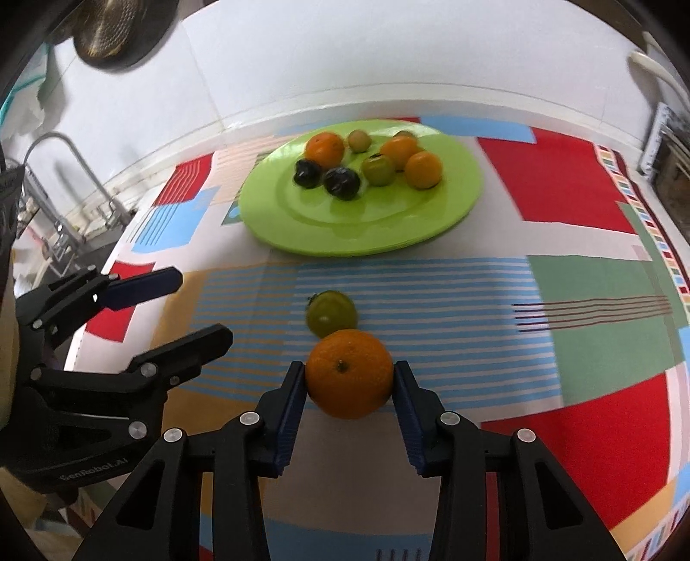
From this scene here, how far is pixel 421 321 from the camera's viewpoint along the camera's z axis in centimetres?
15.2

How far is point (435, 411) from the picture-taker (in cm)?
7.8

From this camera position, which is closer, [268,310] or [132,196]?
[268,310]

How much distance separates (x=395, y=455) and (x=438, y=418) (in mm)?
60

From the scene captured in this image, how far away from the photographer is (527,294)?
14.8 cm

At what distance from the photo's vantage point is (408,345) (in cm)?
14.6

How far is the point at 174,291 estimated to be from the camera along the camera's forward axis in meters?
0.145

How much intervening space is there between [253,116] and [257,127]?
0.072 ft

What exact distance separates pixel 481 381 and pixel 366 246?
0.106m

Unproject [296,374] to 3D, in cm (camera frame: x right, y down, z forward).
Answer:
(-2.1, 3.1, 10.0)

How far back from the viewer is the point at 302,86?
0.850 ft

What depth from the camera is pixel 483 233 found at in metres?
0.179

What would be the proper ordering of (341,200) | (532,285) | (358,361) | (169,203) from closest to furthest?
(358,361)
(532,285)
(341,200)
(169,203)

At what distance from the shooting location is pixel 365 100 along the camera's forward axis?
266 millimetres

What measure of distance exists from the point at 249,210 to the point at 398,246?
0.134m

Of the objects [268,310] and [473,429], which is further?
[268,310]

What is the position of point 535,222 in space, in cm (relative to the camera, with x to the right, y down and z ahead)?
(15.8, -6.3, 17.8)
